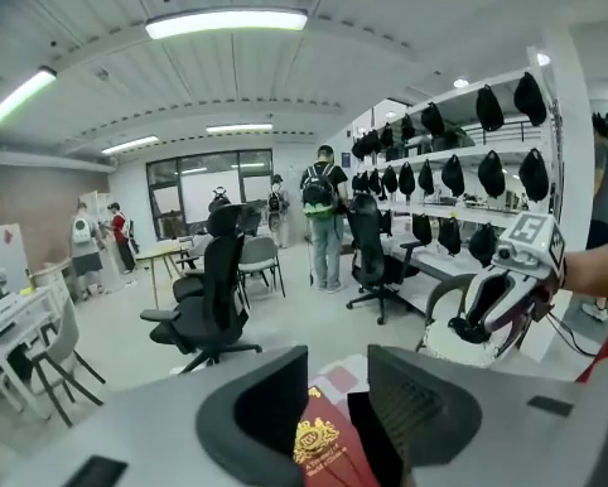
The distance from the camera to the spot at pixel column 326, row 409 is 31.9 cm.
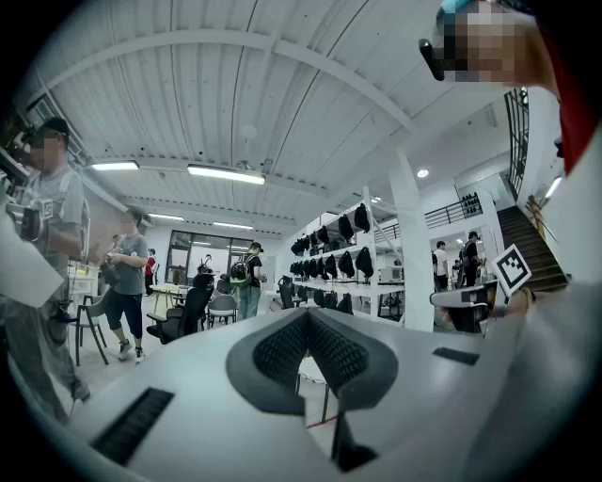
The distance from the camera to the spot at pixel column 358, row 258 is 118.3 cm.
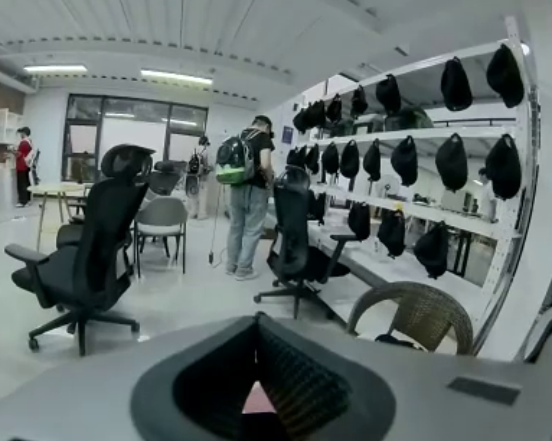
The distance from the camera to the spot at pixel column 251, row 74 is 318.4 cm.
